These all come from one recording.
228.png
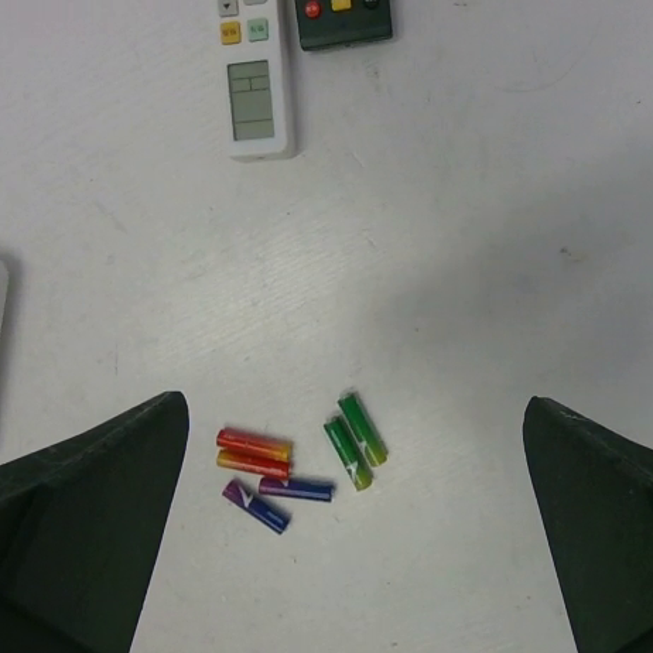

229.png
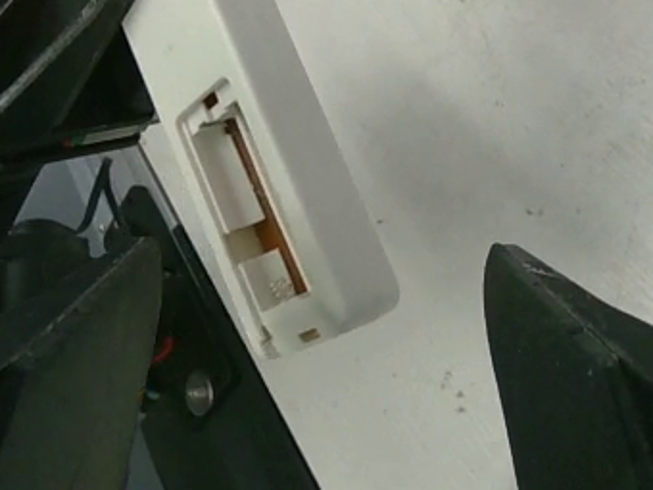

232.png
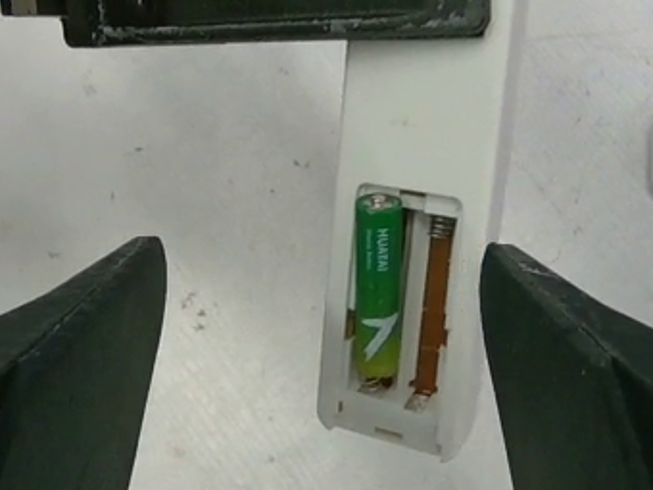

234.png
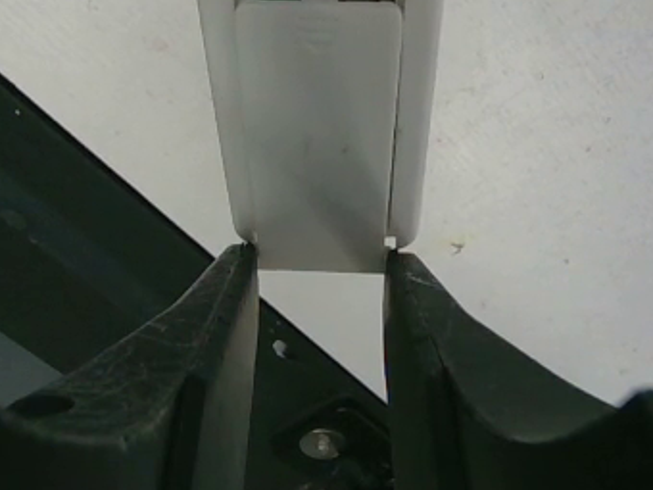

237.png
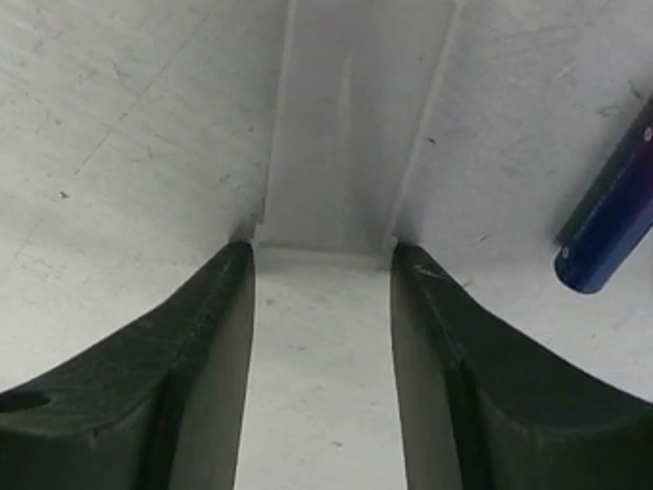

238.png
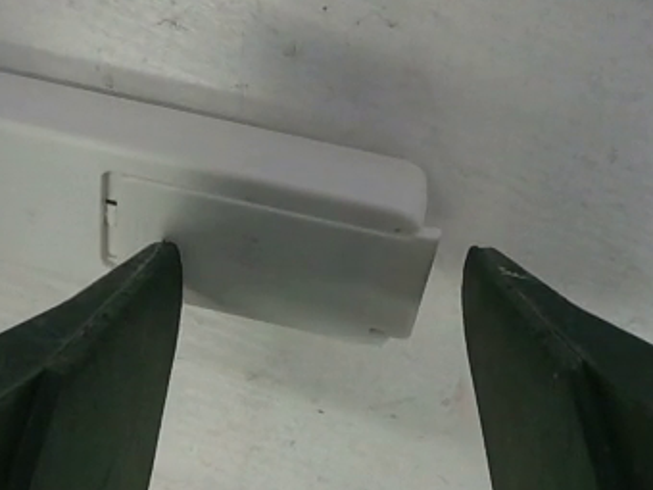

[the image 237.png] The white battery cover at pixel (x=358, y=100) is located 4 centimetres from the end effector's fingertips.
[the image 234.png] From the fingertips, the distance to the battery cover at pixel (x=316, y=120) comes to 4 centimetres.
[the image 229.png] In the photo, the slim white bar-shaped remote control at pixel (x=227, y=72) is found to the left of the gripper.
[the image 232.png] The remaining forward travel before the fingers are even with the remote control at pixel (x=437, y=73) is 3 centimetres.
